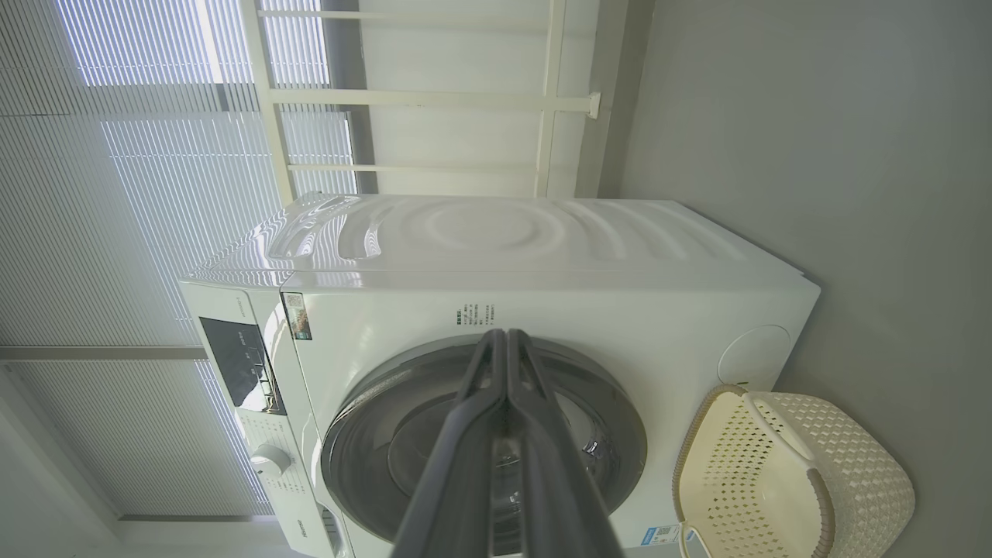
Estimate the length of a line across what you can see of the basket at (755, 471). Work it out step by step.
Actual size: about 29.1 cm
Endpoints: (675, 471), (904, 471)
Size in pixels = 904 - 675 = 229 px
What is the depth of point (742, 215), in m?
0.673
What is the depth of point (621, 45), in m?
1.012
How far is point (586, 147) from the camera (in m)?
1.277
